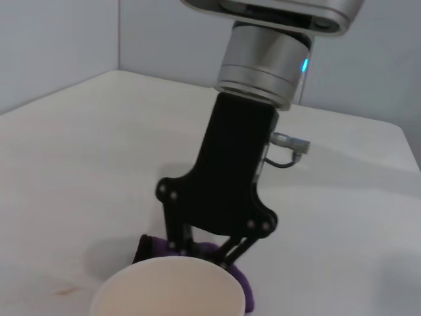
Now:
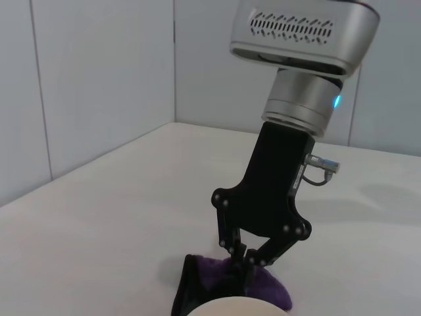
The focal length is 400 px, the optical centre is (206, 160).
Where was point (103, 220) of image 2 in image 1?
[30, 176]
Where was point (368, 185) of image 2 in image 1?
[317, 145]
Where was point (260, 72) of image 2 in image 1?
[213, 20]
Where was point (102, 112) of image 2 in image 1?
[31, 52]
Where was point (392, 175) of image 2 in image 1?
[341, 136]
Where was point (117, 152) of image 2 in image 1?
[50, 99]
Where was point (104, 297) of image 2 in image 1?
[27, 264]
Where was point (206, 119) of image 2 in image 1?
[153, 69]
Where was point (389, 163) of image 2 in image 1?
[337, 124]
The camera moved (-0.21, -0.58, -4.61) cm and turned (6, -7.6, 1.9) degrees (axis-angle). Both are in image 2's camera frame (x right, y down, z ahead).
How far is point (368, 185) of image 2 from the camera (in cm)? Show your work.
Same point in image 1: (317, 145)
Lens distortion: small
Without the rotation = (317, 145) rotated by (-6, 7.6, -1.9) degrees = (377, 183)
Parallax in x = 377 − 368 = 9 px, too small to triangulate
Depth by eye ≈ 65.6 cm
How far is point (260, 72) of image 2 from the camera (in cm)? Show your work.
Same point in image 1: (213, 20)
Lens distortion: small
Without the rotation = (213, 20) rotated by (-6, 7.6, -1.9) degrees = (262, 63)
Parallax in y = 63 − 72 = -9 px, too small to triangulate
Depth by eye ≈ 85.8 cm
